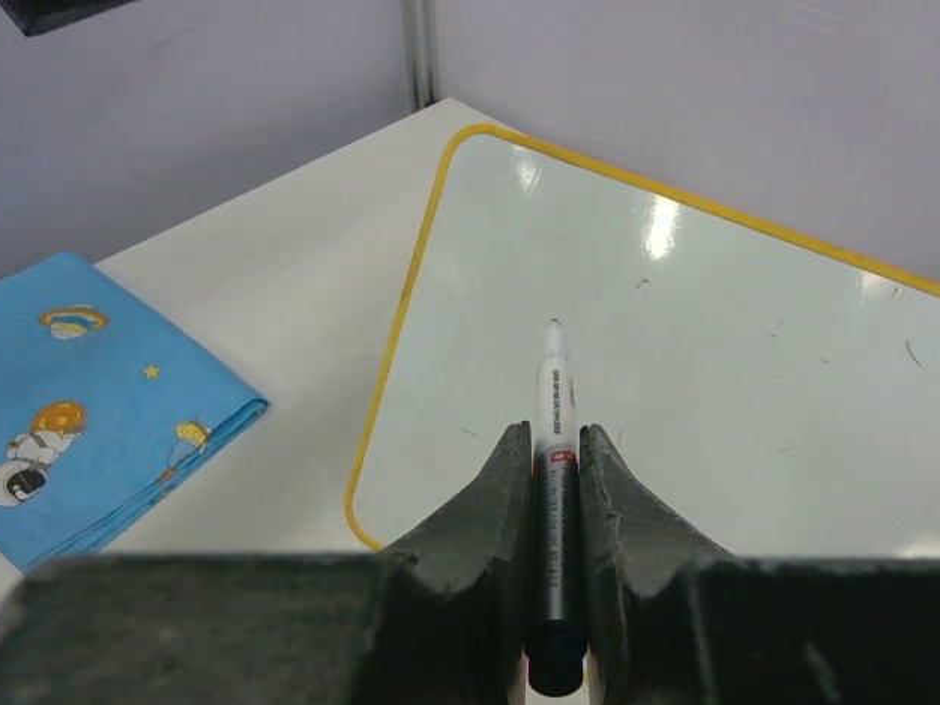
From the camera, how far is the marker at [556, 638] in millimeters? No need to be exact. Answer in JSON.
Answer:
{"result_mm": 94}
